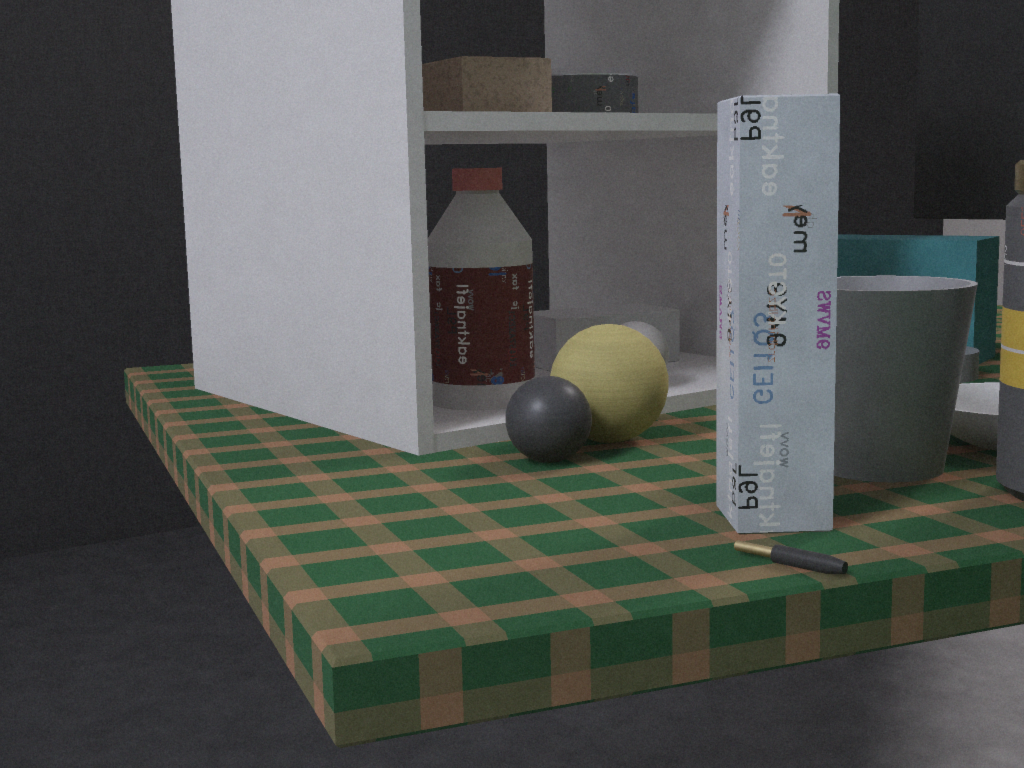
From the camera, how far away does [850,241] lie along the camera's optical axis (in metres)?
1.005

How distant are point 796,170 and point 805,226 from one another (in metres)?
0.022

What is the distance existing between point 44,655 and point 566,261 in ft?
5.451

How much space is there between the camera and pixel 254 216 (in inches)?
33.12

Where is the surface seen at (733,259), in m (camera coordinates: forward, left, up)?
(0.538, -0.090, 0.051)

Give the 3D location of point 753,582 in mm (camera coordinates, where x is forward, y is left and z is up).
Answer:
(483, -88, -73)

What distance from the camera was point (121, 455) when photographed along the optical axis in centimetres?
311.2

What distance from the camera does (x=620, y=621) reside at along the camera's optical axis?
0.450 metres

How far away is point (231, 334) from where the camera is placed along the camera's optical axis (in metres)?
0.891

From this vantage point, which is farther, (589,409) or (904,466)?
(589,409)

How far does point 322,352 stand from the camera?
787mm

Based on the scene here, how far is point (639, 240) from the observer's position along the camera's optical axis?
103.3 cm

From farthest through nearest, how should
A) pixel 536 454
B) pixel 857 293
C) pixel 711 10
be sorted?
pixel 711 10, pixel 536 454, pixel 857 293

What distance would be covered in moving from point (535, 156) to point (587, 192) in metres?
2.607

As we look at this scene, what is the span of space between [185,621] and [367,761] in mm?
756

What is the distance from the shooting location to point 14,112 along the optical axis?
2.888 metres

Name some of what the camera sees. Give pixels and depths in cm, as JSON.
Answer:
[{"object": "ball", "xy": [548, 419], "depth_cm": 66.2}, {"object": "plug", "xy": [796, 557], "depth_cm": 49.5}]

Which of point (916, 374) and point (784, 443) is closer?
point (784, 443)
